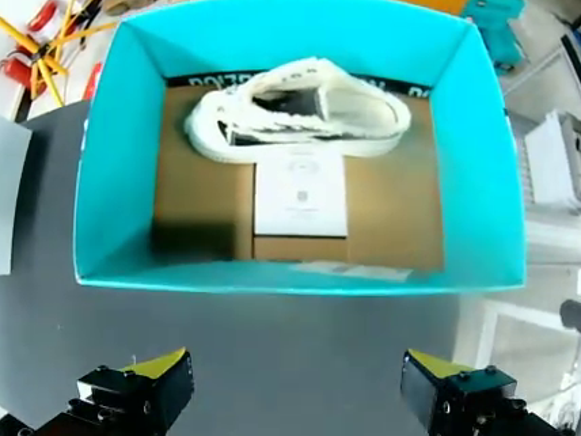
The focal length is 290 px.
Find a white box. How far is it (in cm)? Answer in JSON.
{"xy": [300, 190], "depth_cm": 35.3}
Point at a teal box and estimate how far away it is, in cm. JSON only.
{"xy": [158, 45], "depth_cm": 24.9}
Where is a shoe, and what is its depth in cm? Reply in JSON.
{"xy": [306, 103], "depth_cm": 27.9}
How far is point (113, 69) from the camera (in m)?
0.206
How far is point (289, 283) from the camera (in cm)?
21.4
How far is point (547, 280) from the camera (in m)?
1.015
